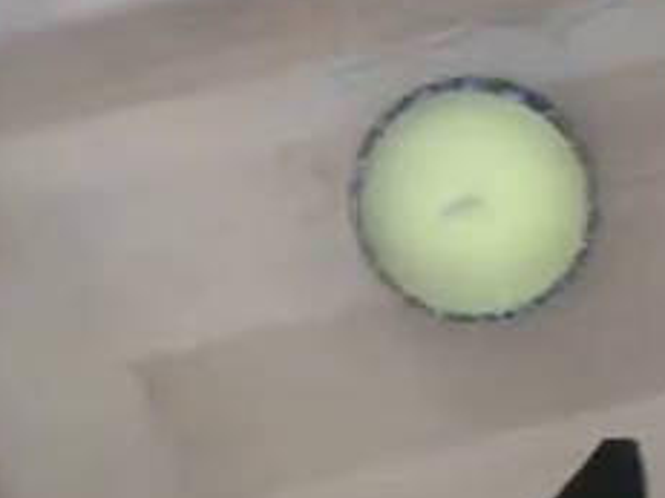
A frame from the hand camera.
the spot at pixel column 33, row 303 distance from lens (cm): 29.6
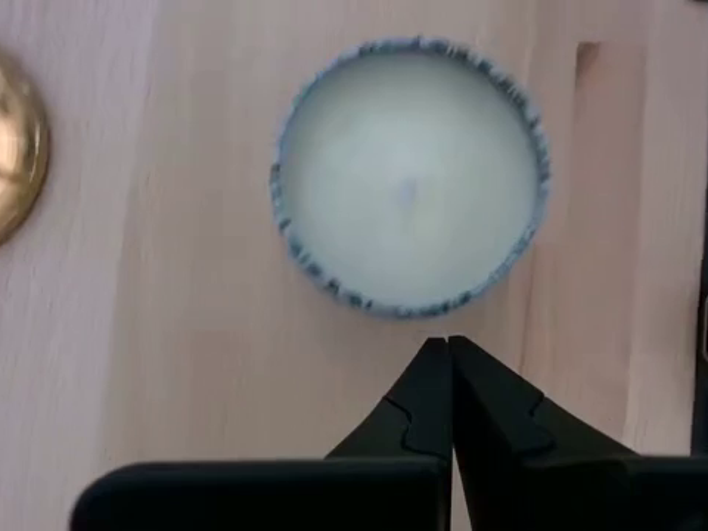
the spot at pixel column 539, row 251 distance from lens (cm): 28.5
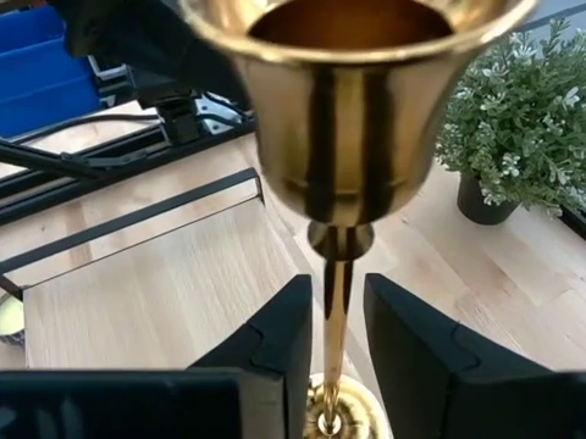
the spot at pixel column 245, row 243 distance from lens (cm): 31.3
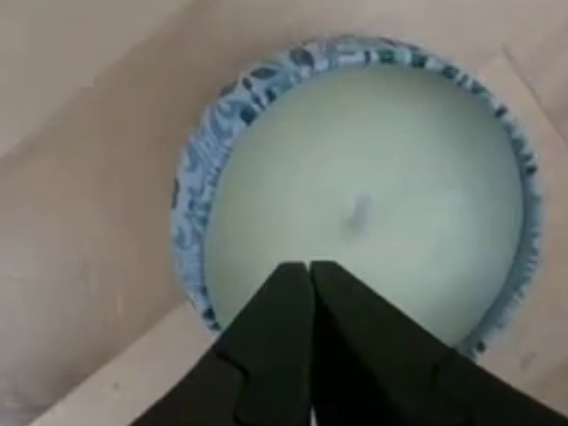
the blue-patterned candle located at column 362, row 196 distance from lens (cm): 12.6
